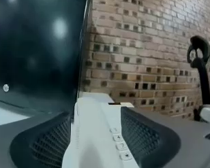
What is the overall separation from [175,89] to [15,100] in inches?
40.05

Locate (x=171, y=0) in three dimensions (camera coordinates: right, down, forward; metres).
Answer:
(0.639, -0.716, 0.664)

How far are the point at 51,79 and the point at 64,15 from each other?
173 millimetres

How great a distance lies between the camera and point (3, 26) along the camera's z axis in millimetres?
182

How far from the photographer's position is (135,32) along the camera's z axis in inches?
25.67

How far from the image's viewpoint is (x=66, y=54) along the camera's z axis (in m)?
0.235

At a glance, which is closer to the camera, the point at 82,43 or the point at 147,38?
the point at 82,43

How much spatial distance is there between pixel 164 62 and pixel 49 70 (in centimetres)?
78.5

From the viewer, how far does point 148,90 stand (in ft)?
2.445

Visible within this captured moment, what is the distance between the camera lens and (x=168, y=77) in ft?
2.509

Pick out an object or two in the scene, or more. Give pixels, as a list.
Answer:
- handset (96,150)

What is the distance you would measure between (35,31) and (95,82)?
18.96 inches

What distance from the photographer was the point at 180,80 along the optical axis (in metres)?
0.803

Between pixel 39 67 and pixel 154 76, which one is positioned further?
pixel 154 76

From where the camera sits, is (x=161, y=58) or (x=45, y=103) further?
(x=161, y=58)

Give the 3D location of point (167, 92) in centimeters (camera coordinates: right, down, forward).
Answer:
(50.2, 8.2, 79.0)

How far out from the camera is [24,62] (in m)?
0.216

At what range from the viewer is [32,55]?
0.712 feet
